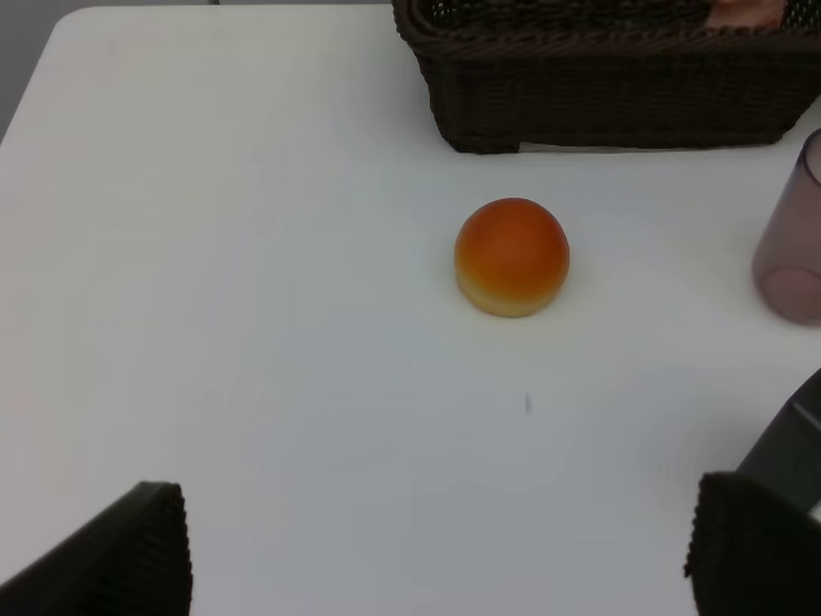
(1) pointing at the brown basket located at <608, 73>: required horizontal and vertical move
Solution: The offset is 11.1 cm to the right and 2.5 cm up.
(2) Compute the distance along the gripper's forward axis from the finger tips to the cup located at <788, 256>.
Solution: 29.2 cm or so.
(3) how far do the fingers have to go forward to get to the brown basket located at <608, 73>
Solution: 37.6 cm in the pointing direction.
(4) How much left-right adjustment before the fingers are lined up with the cup located at <788, 256>?
Solution: Something like 19.5 cm to the right.
